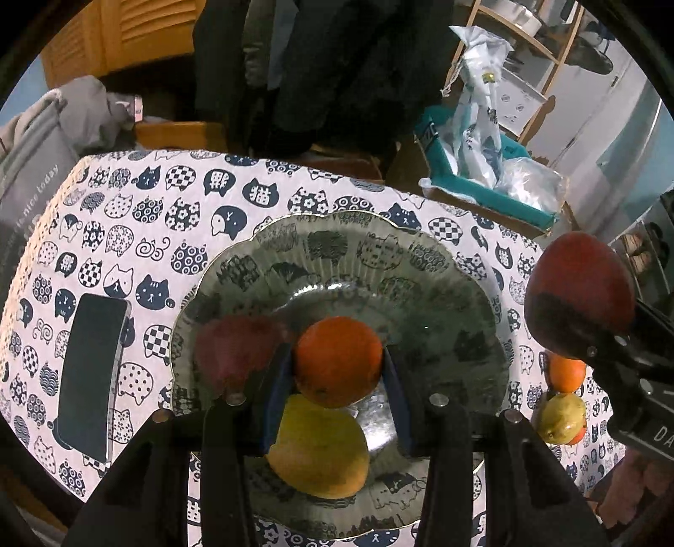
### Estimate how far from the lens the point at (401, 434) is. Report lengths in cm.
Its depth is about 7.5 cm.

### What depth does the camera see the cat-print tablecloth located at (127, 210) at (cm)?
It's roughly 21.7 cm from the lens.

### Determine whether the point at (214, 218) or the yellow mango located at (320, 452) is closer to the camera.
The yellow mango located at (320, 452), it seems.

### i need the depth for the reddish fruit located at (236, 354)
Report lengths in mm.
139 mm or so.

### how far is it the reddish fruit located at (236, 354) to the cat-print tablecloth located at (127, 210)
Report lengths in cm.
My estimate is 23.5 cm.

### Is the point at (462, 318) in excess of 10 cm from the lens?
yes

